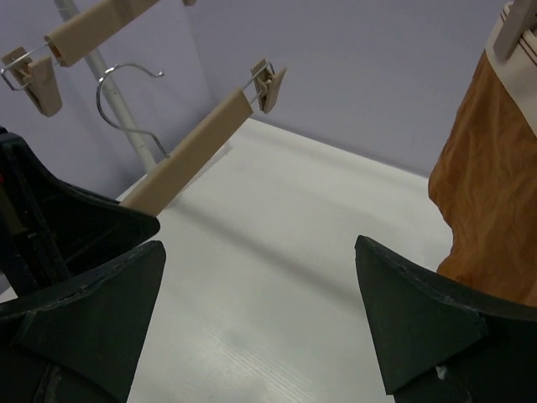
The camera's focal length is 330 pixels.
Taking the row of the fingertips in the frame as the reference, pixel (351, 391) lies below it.
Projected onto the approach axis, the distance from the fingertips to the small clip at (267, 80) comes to 228 mm.
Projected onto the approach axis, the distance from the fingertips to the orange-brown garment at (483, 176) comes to 124 mm.
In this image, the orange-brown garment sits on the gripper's right.
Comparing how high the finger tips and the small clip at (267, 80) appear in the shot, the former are lower.
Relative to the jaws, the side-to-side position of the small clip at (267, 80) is 3 mm right.
